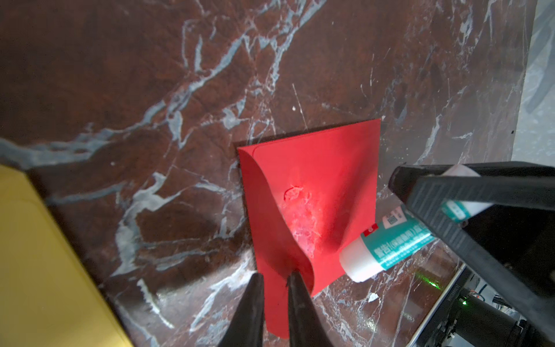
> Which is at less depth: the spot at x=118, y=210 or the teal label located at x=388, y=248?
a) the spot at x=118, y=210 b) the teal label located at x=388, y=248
a
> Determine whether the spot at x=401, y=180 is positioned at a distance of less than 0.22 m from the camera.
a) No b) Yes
b
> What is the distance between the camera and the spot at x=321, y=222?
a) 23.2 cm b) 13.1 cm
b
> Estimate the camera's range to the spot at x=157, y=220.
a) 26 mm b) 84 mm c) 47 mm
b
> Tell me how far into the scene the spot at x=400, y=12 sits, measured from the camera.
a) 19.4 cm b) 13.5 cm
b
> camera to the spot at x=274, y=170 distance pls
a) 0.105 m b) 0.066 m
a
